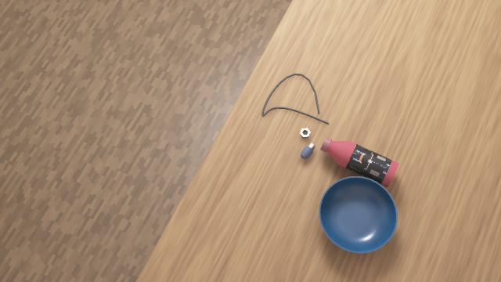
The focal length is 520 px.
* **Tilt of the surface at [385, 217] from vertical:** 49 degrees
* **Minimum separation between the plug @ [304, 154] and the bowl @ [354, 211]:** 8.4 cm
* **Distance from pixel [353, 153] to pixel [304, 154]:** 10.4 cm
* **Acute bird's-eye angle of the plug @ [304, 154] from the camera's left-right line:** 51 degrees
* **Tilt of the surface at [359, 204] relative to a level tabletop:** 1 degree
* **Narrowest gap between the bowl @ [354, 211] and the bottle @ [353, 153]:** 0.7 cm
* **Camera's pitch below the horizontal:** 69 degrees
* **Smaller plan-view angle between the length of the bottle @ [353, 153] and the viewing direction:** 58 degrees
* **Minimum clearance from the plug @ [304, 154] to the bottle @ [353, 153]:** 1.3 cm
